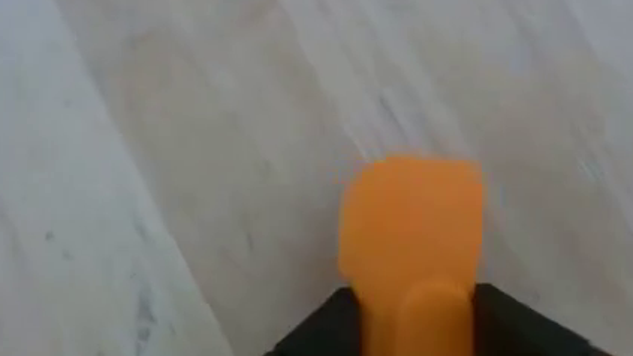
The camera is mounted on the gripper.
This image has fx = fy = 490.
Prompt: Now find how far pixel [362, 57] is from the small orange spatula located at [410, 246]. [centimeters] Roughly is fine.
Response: About 4 centimeters.

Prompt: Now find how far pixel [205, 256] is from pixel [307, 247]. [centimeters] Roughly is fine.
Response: About 2 centimeters.

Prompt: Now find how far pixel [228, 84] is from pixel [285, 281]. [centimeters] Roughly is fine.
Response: About 4 centimeters.

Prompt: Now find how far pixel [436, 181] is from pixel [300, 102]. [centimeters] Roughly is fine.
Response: About 3 centimeters.

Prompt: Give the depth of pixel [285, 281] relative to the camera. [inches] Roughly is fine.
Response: About 4 inches.

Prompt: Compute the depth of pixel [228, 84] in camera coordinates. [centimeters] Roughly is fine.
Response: About 10 centimeters.

